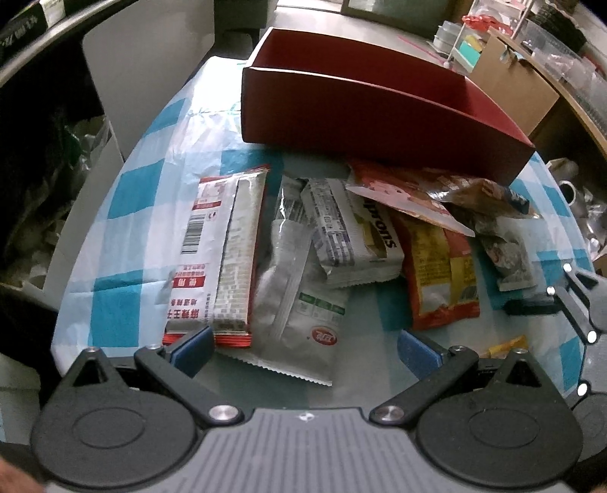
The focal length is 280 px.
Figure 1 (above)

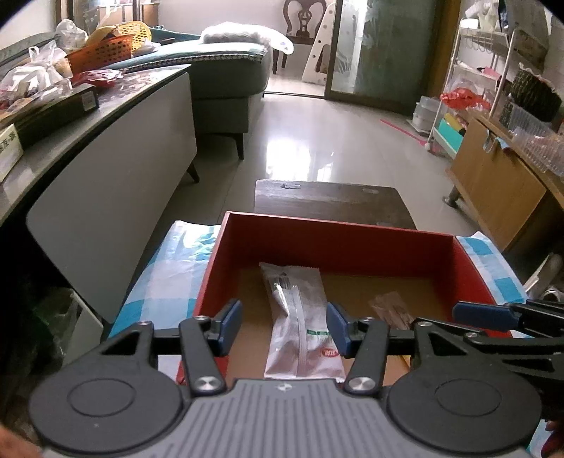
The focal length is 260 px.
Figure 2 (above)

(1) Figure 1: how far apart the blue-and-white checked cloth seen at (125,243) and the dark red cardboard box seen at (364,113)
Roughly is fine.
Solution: About 22 centimetres.
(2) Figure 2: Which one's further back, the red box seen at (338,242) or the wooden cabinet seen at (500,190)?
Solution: The wooden cabinet.
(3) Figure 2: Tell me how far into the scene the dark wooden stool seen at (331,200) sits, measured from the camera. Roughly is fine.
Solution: About 43 centimetres.
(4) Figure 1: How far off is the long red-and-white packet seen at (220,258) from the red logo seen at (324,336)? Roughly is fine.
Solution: About 8 centimetres.
